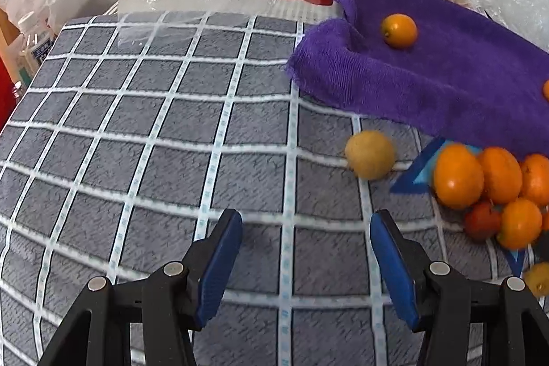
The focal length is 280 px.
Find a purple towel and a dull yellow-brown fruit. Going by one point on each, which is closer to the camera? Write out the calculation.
Purple towel: at (468, 83), depth ≈ 22.0 cm
Dull yellow-brown fruit: at (369, 150), depth ≈ 14.1 cm
Depths: 14.1 < 22.0
Closer to the camera: dull yellow-brown fruit
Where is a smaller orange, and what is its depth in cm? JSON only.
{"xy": [399, 28], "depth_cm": 21.4}
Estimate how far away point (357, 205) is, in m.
0.140
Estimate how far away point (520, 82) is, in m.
0.250
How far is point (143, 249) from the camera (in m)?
0.108
